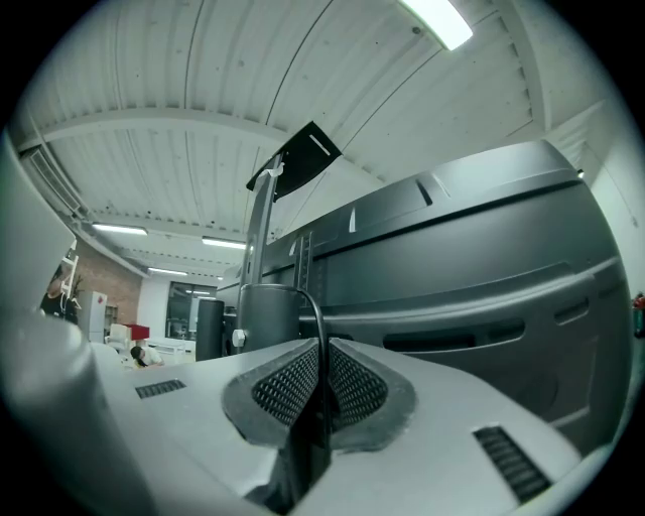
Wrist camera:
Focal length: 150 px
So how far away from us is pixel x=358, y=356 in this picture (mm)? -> 77 mm
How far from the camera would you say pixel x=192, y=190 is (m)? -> 1.51 m
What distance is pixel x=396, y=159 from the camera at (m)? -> 1.36 m
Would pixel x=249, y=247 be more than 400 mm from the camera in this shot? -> no
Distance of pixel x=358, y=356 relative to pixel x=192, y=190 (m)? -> 2.39 m
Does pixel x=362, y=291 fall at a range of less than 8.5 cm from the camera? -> no
